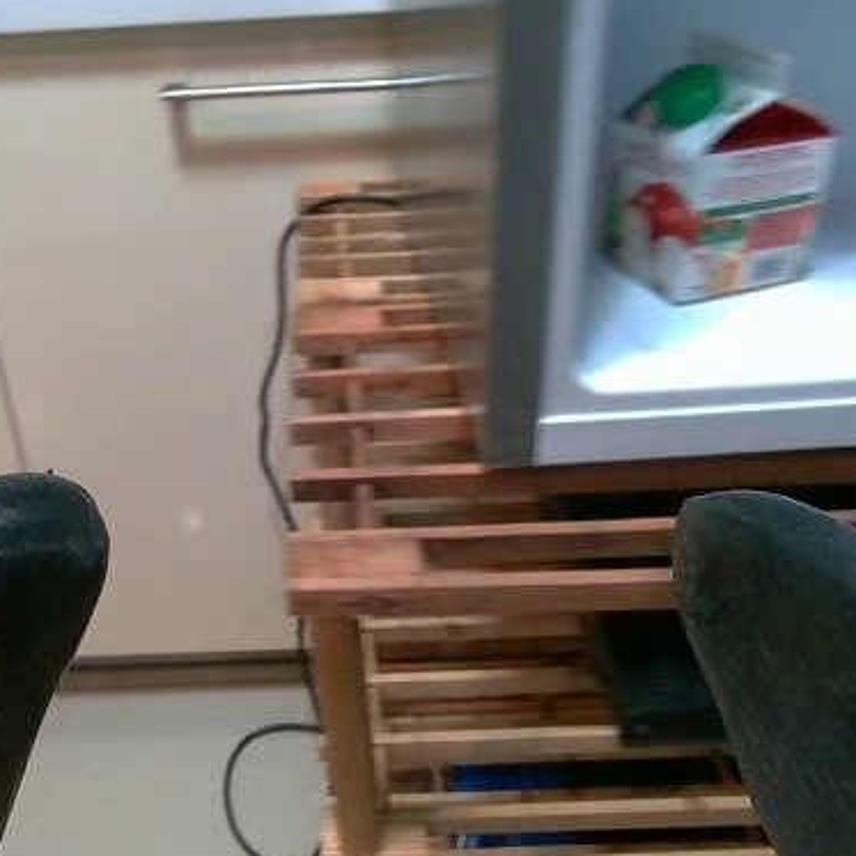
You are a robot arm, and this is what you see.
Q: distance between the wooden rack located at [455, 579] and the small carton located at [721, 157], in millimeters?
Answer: Around 217 mm.
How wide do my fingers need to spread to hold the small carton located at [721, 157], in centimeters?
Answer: Probably around 9.1 cm.
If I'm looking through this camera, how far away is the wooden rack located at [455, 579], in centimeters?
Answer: 34.5 cm from the camera.
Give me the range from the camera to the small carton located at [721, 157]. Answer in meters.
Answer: Looks like 0.396 m.
